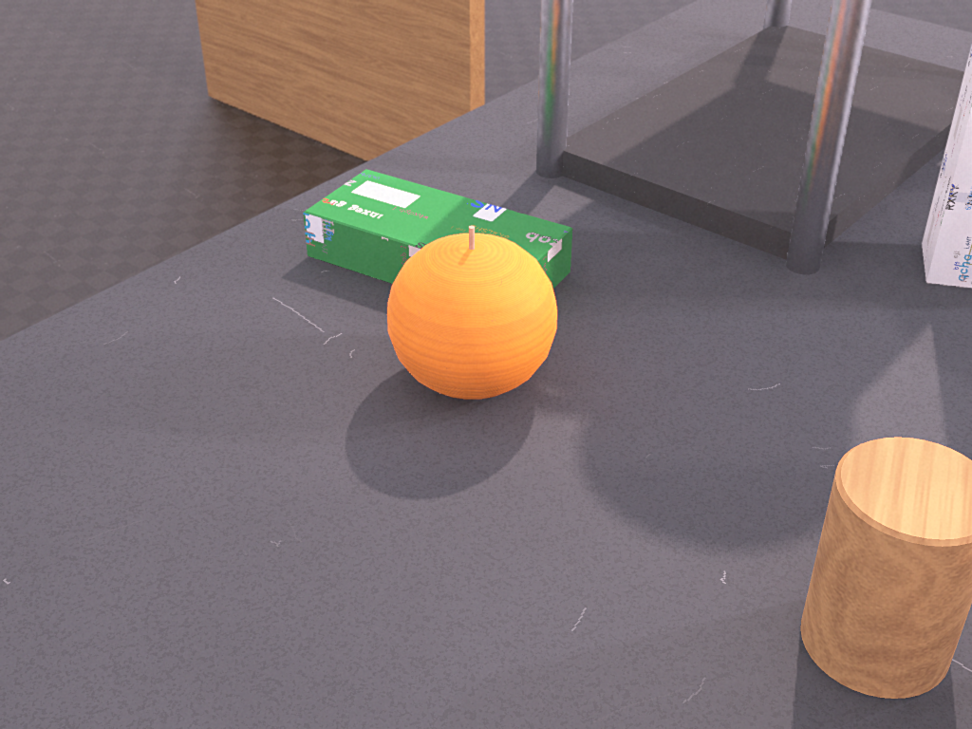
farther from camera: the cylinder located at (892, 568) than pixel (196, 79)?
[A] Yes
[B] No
[B]

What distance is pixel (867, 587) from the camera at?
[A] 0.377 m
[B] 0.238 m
[A]

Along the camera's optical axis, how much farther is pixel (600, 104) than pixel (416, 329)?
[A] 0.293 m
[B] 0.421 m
[A]

